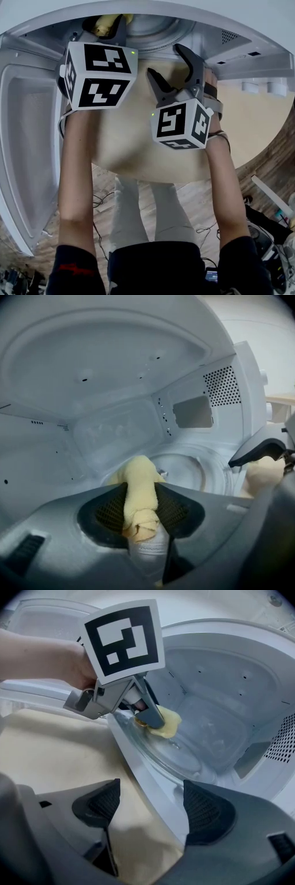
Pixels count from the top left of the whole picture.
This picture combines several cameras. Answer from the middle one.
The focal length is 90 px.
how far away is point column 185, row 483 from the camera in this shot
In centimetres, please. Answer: 12.7 centimetres
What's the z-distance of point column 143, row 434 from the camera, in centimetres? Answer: 29.2 centimetres
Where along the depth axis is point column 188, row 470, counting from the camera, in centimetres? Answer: 14.9 centimetres
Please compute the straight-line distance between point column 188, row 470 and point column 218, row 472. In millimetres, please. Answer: 50 millimetres
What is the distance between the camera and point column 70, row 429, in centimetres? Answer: 17.5 centimetres
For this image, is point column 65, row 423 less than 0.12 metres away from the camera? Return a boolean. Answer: false
